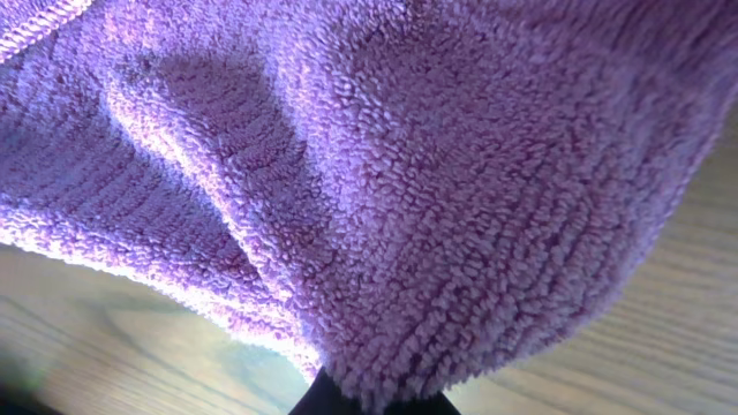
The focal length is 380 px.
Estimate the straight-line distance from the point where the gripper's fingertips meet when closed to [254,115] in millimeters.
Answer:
69

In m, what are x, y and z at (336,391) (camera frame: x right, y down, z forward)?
(-0.005, 0.030, 0.061)

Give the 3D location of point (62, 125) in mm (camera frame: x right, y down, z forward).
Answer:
(-104, -28, 128)

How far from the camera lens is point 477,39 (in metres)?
0.09

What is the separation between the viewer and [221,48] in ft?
0.38

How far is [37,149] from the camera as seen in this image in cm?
12.6

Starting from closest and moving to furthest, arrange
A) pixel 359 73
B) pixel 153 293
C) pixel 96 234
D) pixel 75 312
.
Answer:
1. pixel 359 73
2. pixel 96 234
3. pixel 153 293
4. pixel 75 312

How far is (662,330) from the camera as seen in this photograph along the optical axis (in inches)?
4.89

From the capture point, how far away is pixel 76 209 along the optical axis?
118mm

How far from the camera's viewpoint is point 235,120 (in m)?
0.11

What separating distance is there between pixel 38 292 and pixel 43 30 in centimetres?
18.6

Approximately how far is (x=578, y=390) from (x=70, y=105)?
0.21 meters

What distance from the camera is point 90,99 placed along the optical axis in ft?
0.42

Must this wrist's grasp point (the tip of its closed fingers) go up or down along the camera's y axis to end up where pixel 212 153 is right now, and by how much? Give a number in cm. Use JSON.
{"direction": "up", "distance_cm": 4.9}

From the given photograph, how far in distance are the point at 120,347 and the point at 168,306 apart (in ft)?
0.23

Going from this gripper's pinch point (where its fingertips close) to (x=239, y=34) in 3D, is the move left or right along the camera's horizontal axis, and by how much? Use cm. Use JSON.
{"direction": "left", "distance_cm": 3.8}

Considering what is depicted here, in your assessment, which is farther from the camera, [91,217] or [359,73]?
[91,217]

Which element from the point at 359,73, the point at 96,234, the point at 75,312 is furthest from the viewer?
the point at 75,312

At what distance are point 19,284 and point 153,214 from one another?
8.06 inches

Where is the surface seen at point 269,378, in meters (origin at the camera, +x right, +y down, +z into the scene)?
(-0.052, 0.094, 0.202)

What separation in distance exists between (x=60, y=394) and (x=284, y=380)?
230 millimetres

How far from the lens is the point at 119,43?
0.403 ft

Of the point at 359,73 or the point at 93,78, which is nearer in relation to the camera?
the point at 359,73

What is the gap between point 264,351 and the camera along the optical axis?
193mm

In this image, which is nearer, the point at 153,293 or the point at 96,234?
the point at 96,234

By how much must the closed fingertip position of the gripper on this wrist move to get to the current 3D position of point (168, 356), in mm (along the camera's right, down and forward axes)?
(-118, 56, 128)

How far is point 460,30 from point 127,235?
0.11 meters
